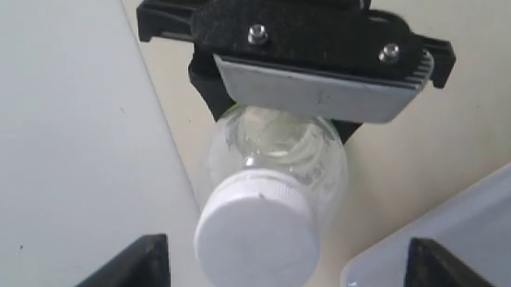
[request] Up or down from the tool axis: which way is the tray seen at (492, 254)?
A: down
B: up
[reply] A: down
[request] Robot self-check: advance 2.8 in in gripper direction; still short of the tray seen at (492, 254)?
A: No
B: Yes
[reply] B: Yes
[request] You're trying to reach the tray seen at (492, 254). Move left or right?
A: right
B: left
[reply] A: right
